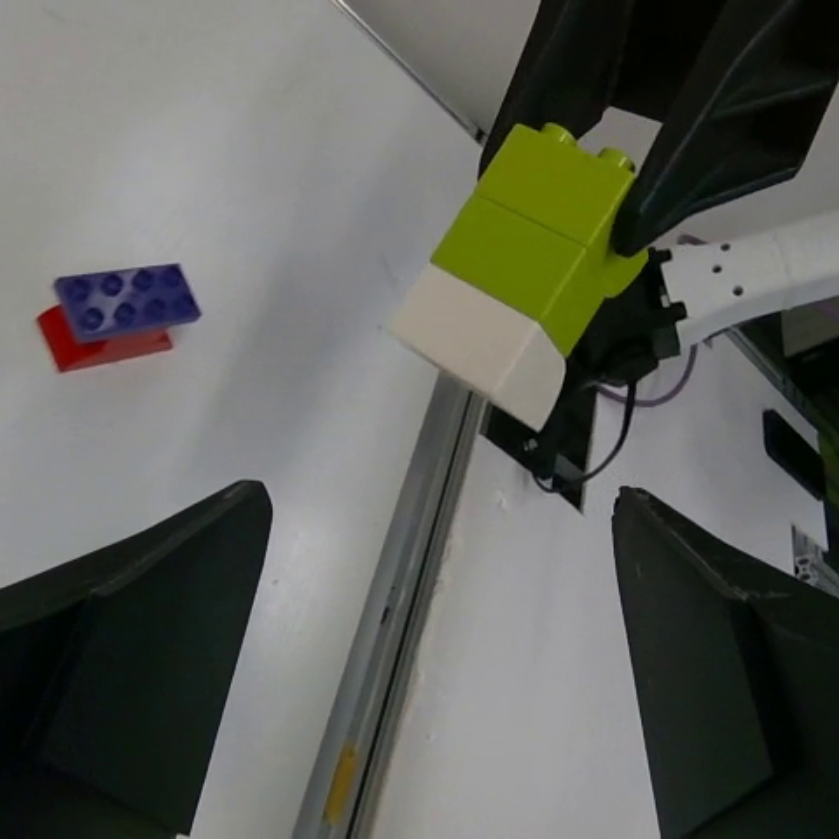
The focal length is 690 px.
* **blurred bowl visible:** No
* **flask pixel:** No flask in this image
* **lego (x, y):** (526, 263)
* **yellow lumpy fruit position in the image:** Not in the image
